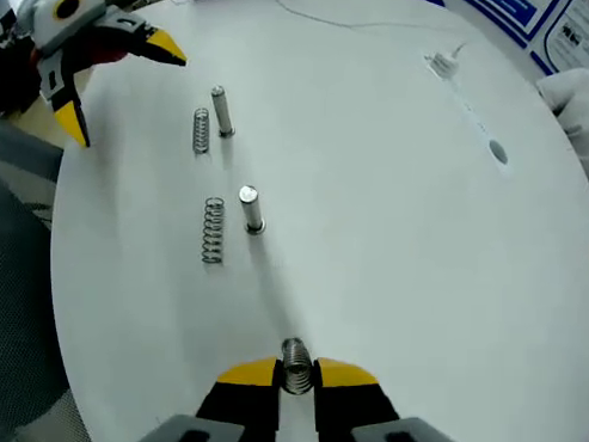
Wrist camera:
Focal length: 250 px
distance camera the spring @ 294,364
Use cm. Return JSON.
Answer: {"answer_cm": 10.8}
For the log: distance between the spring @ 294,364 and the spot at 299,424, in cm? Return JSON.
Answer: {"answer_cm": 9.8}
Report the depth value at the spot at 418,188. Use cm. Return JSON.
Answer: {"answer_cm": 23.2}
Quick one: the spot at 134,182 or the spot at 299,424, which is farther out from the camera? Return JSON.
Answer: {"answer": "spot at 134,182"}
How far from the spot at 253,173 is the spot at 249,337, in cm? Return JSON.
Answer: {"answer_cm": 13.9}
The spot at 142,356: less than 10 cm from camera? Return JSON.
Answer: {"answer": false}
